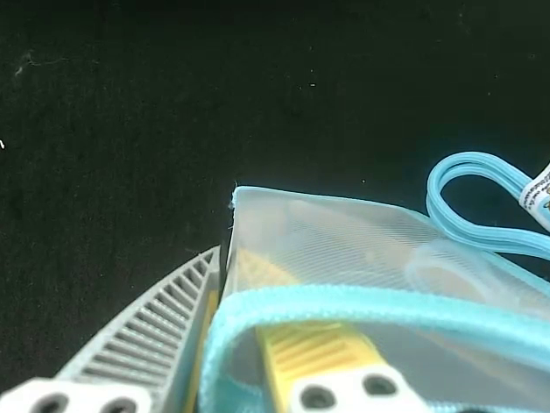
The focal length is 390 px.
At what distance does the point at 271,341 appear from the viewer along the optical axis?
0.085m

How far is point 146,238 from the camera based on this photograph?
219 millimetres

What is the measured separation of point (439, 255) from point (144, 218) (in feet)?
0.521

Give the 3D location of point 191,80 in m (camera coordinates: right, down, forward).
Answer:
(-0.049, -0.073, 0.231)

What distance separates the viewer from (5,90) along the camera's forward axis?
0.749ft

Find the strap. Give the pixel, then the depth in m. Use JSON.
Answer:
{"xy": [476, 202], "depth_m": 0.225}

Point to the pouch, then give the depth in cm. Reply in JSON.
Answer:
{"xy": [364, 252], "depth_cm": 20.1}

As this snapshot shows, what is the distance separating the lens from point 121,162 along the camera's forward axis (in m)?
0.224

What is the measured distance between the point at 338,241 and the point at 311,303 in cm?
11.7

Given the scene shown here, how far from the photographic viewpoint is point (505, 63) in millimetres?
235

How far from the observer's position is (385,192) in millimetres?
224

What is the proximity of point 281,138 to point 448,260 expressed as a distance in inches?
4.34

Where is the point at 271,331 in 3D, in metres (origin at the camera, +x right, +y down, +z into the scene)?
(-0.001, 0.028, 0.088)

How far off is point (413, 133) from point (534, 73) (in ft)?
0.272

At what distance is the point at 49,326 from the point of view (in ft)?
0.692

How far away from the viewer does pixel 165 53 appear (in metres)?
0.233
